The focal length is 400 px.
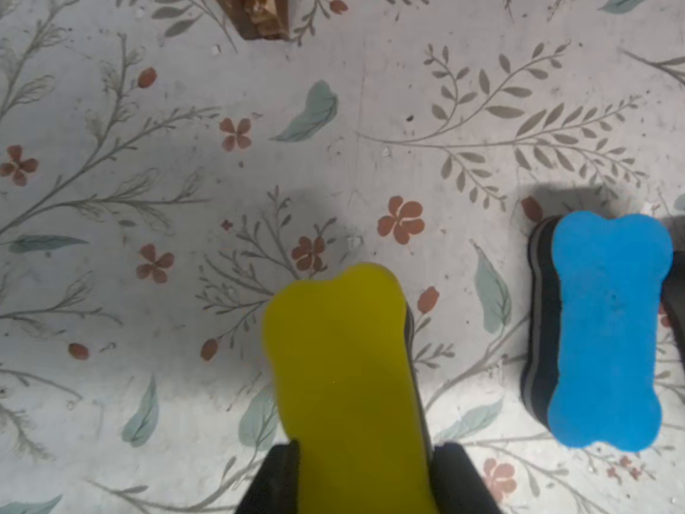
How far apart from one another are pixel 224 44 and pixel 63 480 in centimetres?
16.4

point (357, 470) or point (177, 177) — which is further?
point (177, 177)

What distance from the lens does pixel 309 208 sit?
14.8cm

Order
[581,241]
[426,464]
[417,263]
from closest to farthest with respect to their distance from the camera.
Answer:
[426,464]
[581,241]
[417,263]

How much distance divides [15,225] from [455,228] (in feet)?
0.538

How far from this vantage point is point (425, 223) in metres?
0.144

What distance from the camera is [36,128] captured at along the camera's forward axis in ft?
0.503

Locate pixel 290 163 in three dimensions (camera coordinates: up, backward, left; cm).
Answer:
(3.2, -14.7, 1.9)

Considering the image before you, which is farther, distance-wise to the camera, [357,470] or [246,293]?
[246,293]

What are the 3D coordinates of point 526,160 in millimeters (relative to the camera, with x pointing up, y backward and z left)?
(33, -141, -67)

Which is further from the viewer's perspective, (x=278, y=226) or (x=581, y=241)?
(x=278, y=226)

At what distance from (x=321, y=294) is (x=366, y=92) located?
3.25 inches

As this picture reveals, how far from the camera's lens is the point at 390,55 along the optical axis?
143 mm

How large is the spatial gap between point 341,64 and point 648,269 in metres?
0.121

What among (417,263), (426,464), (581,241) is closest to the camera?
(426,464)

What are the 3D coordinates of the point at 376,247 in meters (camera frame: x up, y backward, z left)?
(0.003, -0.146, -0.013)

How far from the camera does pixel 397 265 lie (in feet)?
0.478

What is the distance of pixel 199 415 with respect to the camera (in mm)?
155

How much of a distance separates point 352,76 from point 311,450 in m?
0.115

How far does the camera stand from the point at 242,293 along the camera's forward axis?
15.1 centimetres

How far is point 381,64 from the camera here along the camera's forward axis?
14.3 centimetres

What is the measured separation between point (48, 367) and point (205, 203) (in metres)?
0.083

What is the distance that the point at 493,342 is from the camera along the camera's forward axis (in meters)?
0.144
